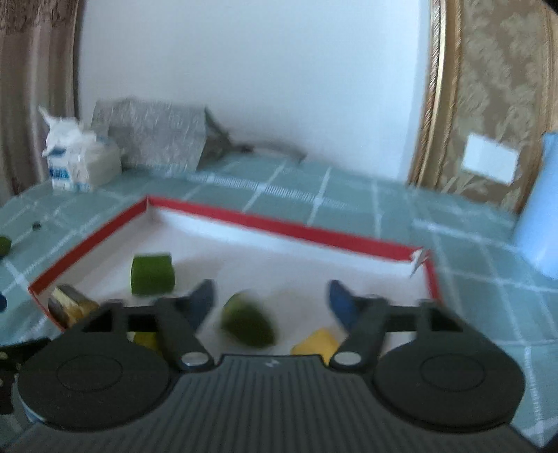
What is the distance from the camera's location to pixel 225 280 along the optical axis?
0.226 metres

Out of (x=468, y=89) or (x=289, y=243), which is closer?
(x=289, y=243)

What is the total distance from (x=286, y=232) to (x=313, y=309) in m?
0.085

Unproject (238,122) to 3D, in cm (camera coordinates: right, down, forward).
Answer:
(-9.4, -28.1, 70.4)

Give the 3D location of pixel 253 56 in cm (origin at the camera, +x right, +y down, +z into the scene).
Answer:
(-4.9, -44.5, 60.3)

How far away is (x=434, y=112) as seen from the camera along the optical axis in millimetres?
456

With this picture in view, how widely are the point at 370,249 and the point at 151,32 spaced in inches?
35.37

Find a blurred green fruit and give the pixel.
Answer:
[249,322]

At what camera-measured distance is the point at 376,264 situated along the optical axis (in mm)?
240

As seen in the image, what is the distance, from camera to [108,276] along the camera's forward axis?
21.2 centimetres

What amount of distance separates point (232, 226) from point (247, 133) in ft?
1.216

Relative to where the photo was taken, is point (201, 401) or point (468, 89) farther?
point (468, 89)

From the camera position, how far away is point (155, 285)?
0.188 meters

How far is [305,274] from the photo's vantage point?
23.9 centimetres

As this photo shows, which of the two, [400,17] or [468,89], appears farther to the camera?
[400,17]

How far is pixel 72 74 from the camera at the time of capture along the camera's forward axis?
72.0 cm

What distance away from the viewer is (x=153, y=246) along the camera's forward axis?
0.260m

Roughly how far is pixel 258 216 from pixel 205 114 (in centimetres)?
24.6
